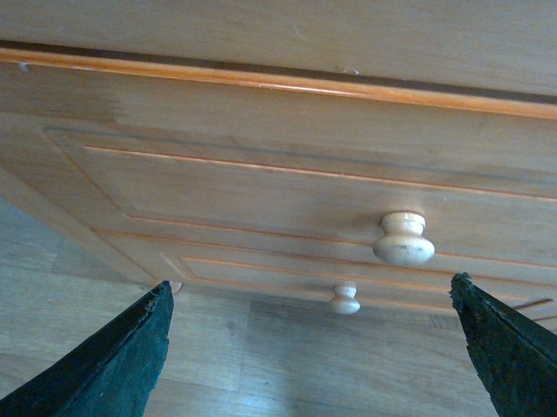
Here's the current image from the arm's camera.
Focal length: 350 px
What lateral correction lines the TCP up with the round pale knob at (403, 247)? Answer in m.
Looks like 0.041 metres to the right.
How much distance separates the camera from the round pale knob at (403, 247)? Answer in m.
0.135 metres, roughly.
